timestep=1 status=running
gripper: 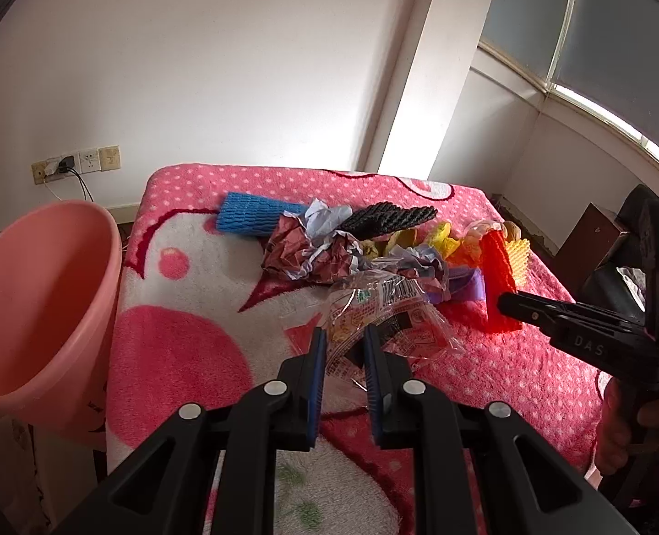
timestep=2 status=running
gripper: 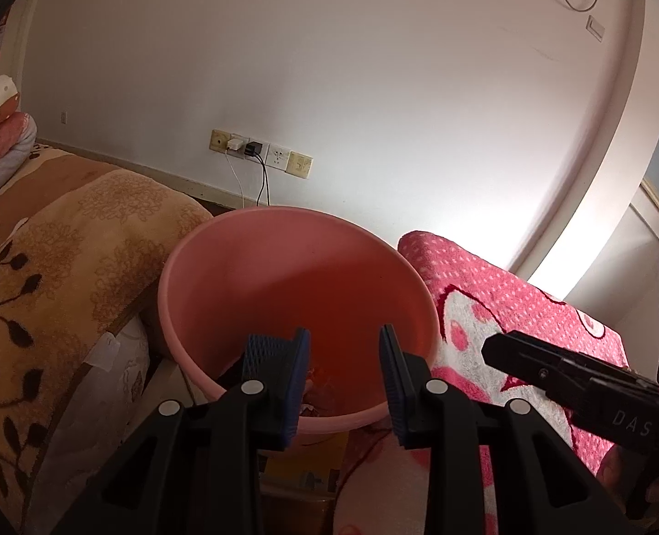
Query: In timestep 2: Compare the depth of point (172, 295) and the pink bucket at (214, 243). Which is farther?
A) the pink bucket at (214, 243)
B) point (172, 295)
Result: A) the pink bucket at (214, 243)
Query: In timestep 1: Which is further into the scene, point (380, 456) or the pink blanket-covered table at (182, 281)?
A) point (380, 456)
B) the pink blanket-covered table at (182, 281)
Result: B) the pink blanket-covered table at (182, 281)
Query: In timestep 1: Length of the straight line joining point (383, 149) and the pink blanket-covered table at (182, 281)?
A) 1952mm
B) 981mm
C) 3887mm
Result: B) 981mm
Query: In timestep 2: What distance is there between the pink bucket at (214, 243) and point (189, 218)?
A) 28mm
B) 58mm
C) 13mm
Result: B) 58mm
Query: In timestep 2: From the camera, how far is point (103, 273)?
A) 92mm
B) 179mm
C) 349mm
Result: B) 179mm
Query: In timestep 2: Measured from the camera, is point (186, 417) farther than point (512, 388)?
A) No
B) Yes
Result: A) No
